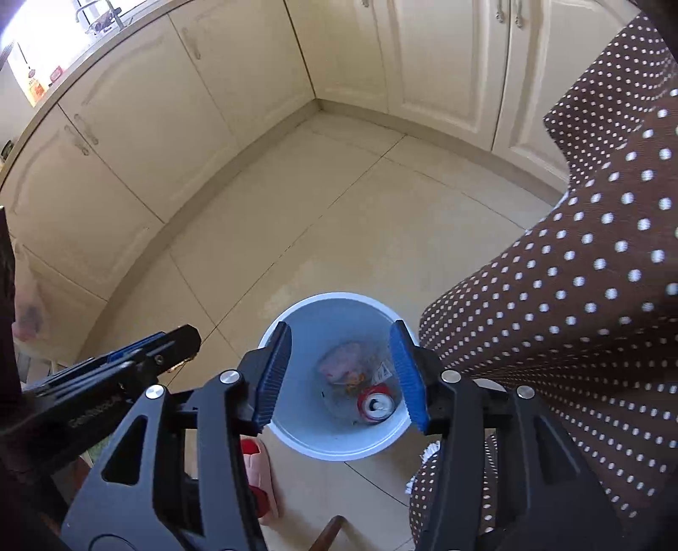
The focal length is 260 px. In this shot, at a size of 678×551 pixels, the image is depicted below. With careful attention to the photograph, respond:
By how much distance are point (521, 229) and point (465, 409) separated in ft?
2.584

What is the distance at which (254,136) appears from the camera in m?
0.968

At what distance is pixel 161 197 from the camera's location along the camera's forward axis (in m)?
0.792

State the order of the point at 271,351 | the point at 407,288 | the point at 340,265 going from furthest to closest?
1. the point at 340,265
2. the point at 407,288
3. the point at 271,351

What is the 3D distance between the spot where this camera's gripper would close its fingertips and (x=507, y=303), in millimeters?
98

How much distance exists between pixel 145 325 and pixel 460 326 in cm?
102.5

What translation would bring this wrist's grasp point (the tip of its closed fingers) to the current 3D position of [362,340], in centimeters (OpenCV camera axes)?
(4.6, 13.1, 41.0)

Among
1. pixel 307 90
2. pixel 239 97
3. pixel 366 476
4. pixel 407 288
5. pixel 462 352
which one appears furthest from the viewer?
pixel 307 90

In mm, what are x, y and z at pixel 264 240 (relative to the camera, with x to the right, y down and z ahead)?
(-245, -66, 817)

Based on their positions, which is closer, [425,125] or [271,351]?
[271,351]

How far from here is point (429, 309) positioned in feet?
0.901

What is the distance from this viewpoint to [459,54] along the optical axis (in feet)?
1.618

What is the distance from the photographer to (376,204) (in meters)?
0.797

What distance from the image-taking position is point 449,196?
2.477 feet

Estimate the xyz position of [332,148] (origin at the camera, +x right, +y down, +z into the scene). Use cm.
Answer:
(-3.5, -44.9, 97.7)

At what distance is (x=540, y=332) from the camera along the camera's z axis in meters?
0.101

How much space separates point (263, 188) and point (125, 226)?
0.565m

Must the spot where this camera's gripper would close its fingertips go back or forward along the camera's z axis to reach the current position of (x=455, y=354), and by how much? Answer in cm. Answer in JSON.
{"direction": "forward", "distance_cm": 6.8}

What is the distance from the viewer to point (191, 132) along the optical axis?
2.453ft

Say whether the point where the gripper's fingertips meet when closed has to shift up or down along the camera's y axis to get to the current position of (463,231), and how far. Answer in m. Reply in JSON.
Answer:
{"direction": "up", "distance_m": 0.122}

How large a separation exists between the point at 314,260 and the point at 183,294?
0.488 m

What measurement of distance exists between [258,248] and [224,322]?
257mm

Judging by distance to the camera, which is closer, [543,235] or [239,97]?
[543,235]

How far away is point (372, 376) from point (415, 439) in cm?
18.9

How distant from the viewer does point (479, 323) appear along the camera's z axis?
0.534 feet

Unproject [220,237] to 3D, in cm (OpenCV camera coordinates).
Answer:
(-43.0, -8.3, 87.0)

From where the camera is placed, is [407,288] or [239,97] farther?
[239,97]
